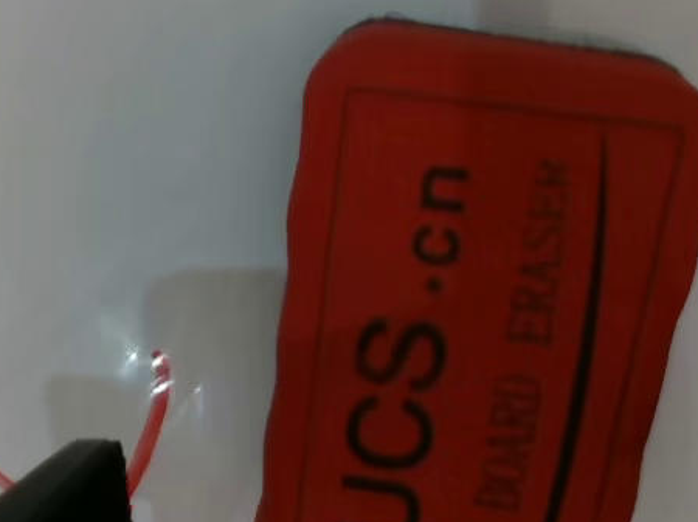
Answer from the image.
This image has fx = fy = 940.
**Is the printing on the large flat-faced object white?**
No, it's black.

**Camera distance of pixel [506, 140]?**
about 125 millimeters

**Need to know the nearer one: the eraser at [484, 310] or pixel [166, 375].**
the eraser at [484, 310]

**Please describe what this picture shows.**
A red board eraser with dark lettering lies on a shiny white surface, near a curved red line and a black tip at the lower left.

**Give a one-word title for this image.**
Eraser

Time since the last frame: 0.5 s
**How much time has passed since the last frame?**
0.5 s have passed since the last frame.

